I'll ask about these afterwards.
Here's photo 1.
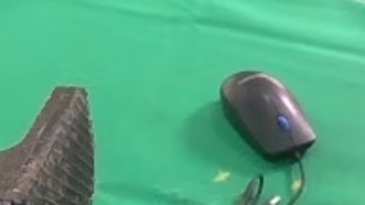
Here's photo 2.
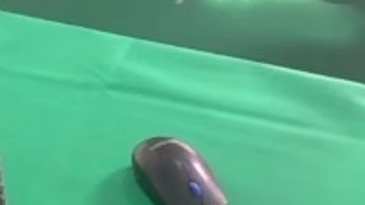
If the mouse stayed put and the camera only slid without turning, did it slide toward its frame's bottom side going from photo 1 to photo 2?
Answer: no
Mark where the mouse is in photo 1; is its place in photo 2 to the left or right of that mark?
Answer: left
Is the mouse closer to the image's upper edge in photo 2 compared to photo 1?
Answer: no
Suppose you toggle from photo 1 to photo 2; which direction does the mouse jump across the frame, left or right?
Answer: left
